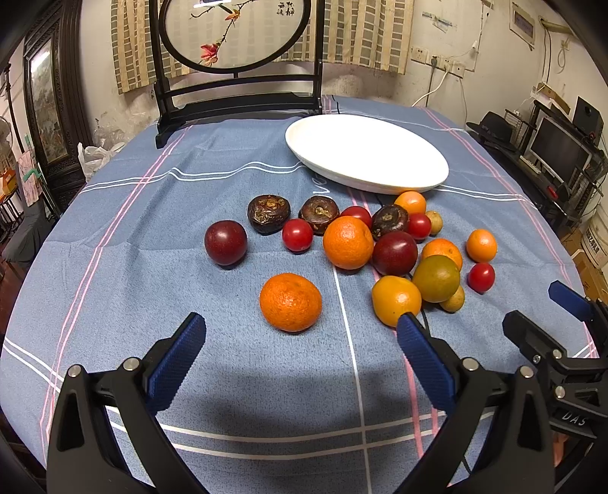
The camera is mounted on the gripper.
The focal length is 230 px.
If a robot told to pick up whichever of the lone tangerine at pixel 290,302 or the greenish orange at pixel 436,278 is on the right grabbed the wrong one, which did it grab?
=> the lone tangerine
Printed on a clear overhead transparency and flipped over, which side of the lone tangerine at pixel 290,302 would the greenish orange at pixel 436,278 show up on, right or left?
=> left
